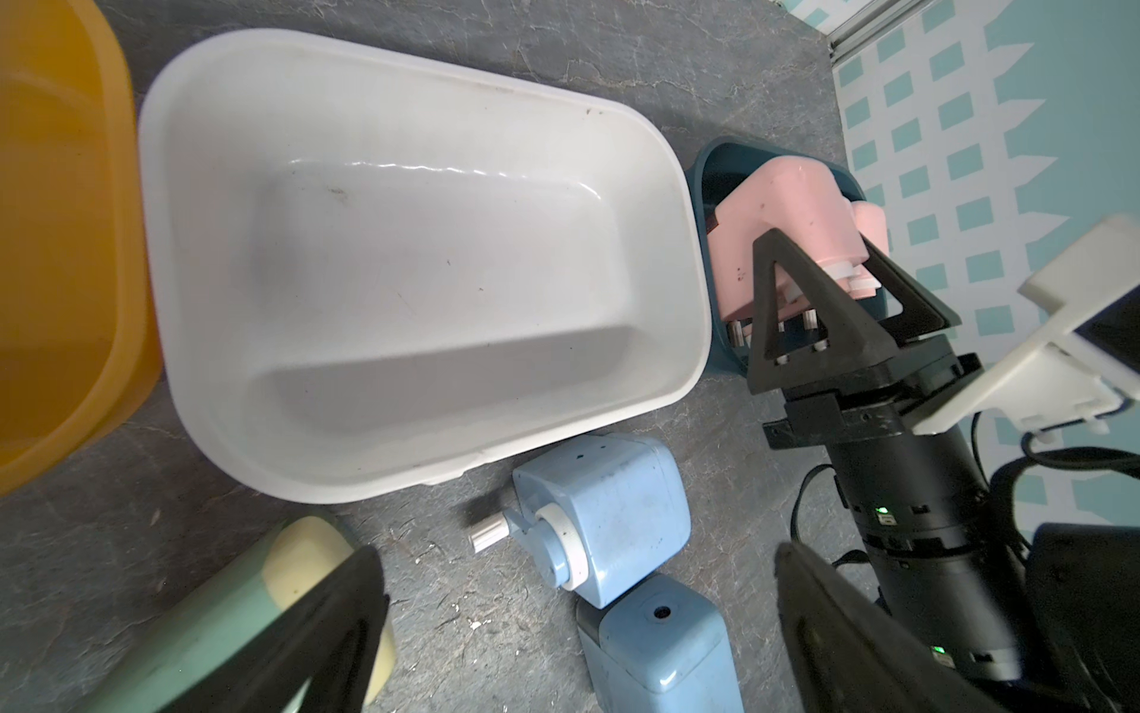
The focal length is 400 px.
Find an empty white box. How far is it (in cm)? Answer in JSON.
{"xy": [185, 346], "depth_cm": 12.2}
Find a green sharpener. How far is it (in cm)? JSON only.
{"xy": [247, 610], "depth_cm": 11.2}
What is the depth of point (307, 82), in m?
0.160
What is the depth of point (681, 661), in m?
0.188
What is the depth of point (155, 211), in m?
0.122
